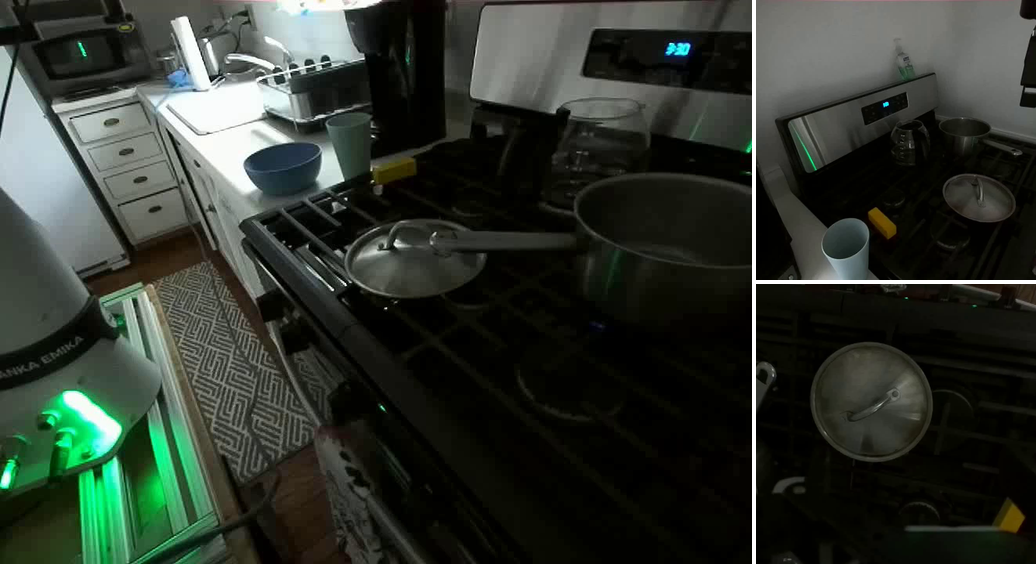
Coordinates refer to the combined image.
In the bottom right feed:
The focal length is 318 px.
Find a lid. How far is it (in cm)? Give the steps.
Pixel: (864, 388)
Edges: (810, 402), (932, 402)
Size in pixels = 932 - 810 = 122 px
Real size: about 19.2 cm
Distance from the camera = focal length * real size / size in pixels = 318 * 19.2 / 122 = 50.0 cm
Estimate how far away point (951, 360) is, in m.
0.465
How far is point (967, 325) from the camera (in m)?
0.440
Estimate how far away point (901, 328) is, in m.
0.462
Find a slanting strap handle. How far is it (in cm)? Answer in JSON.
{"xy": [874, 409], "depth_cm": 46.9}
